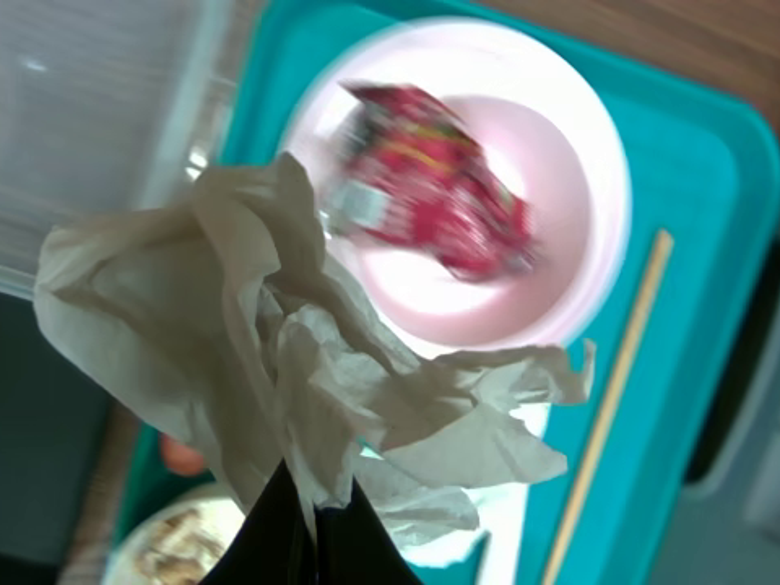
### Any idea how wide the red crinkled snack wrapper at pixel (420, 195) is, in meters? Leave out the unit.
0.060

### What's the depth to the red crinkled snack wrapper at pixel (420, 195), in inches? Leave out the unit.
9.6

